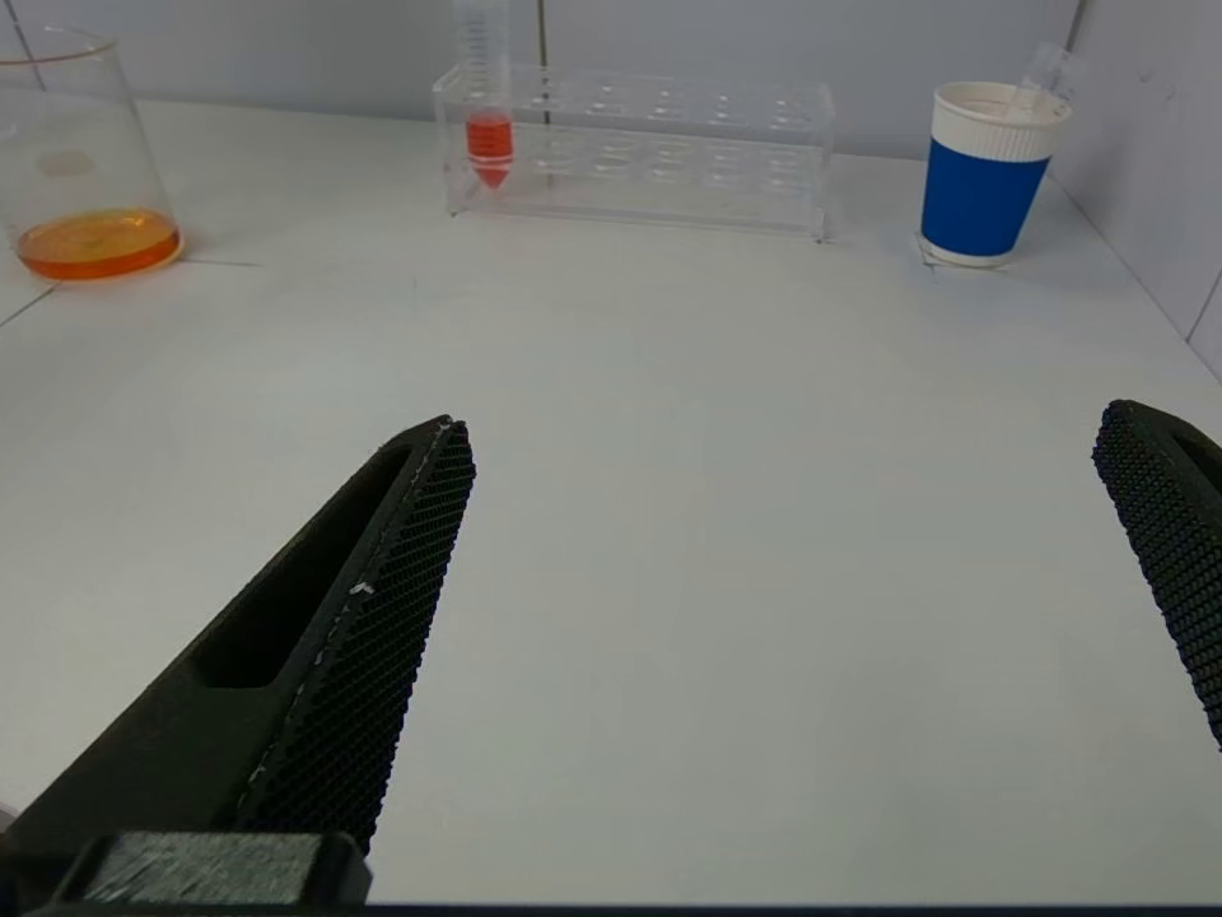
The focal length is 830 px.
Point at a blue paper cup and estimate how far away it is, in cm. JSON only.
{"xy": [988, 150], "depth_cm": 45.7}
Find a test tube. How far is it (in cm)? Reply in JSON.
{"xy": [490, 116], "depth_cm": 49.9}
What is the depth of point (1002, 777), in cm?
23.8
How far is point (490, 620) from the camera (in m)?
0.270
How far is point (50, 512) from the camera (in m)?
0.294
